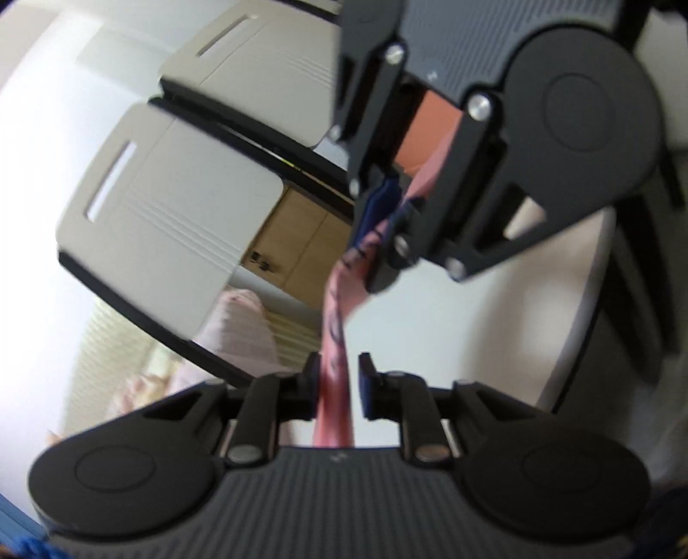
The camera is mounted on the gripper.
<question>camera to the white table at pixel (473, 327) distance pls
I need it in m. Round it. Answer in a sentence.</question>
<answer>The estimated depth of the white table at pixel (473, 327) from the camera is 0.23 m.</answer>
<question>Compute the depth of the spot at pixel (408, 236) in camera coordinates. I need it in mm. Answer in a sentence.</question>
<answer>In this image, the depth of the spot at pixel (408, 236) is roughly 103 mm.</answer>
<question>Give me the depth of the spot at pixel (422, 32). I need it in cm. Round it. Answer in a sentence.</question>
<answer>Seen from the camera, the spot at pixel (422, 32) lies at a depth of 7 cm.</answer>
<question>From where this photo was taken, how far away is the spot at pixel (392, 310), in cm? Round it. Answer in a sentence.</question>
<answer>From where the picture was taken, the spot at pixel (392, 310) is about 36 cm away.</answer>
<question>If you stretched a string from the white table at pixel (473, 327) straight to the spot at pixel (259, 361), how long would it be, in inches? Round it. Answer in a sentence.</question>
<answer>The estimated distance from the spot at pixel (259, 361) to the white table at pixel (473, 327) is 20 in.</answer>
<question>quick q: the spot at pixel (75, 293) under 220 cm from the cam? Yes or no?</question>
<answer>yes</answer>
